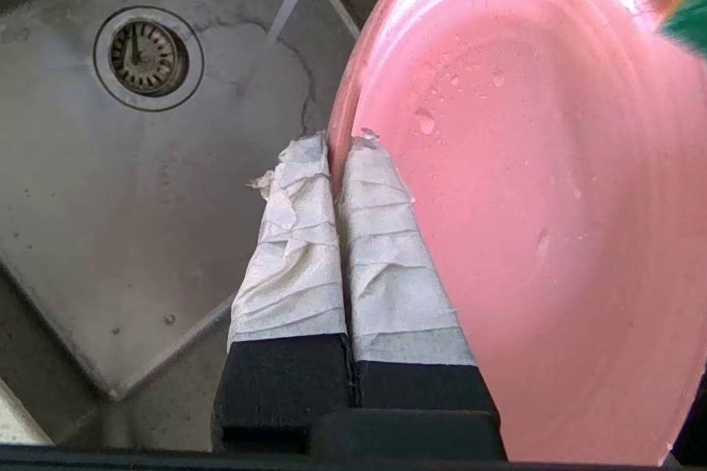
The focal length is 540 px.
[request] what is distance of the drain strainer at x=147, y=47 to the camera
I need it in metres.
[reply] ~0.595 metres
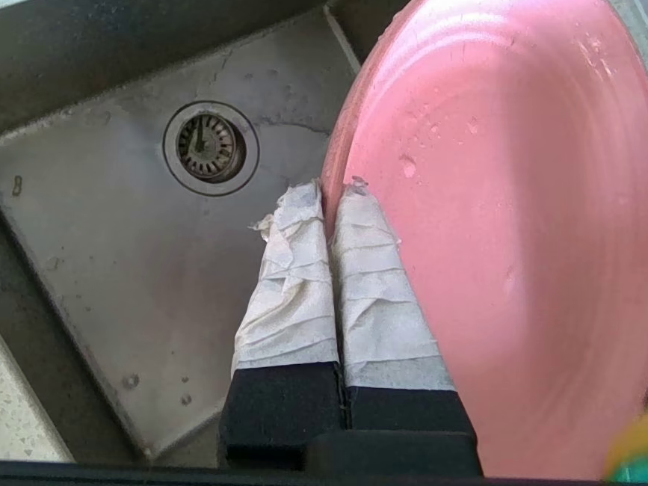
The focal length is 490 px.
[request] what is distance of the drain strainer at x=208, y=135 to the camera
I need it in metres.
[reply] ~0.600 metres
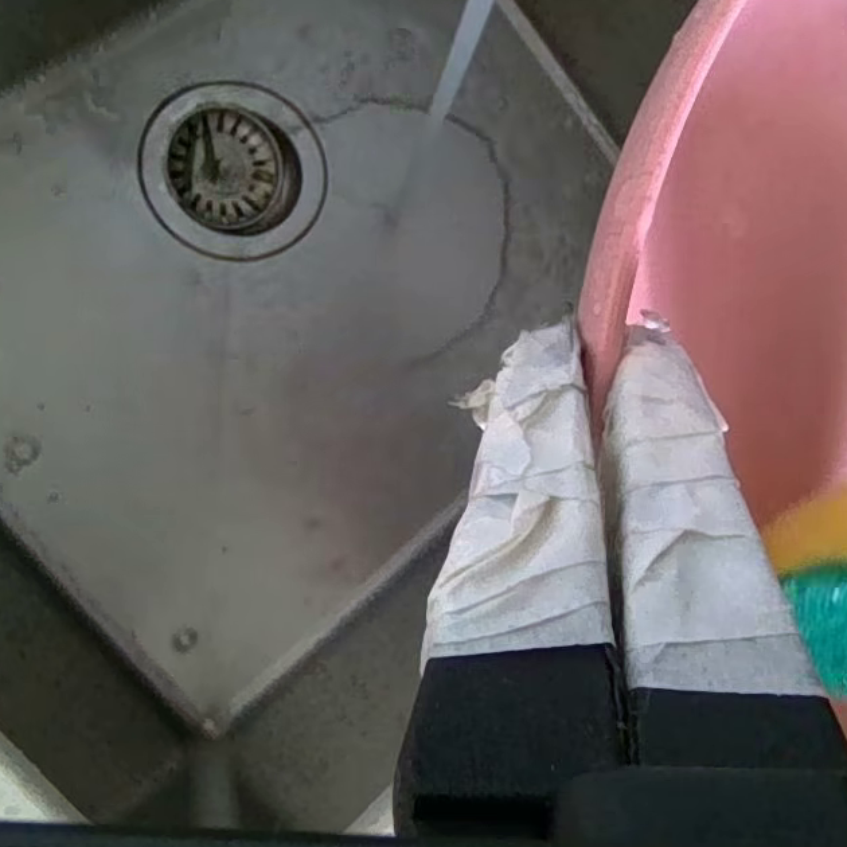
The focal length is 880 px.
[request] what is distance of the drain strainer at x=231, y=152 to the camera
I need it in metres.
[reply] ~0.575 metres
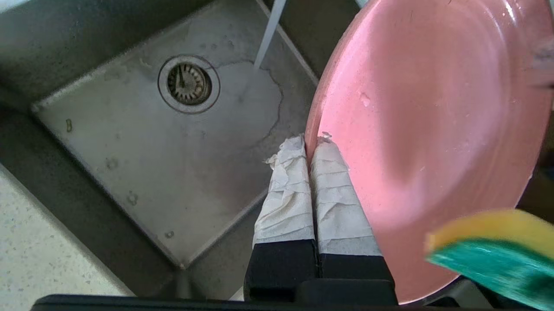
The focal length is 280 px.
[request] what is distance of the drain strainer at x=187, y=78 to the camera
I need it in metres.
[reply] ~0.561 metres
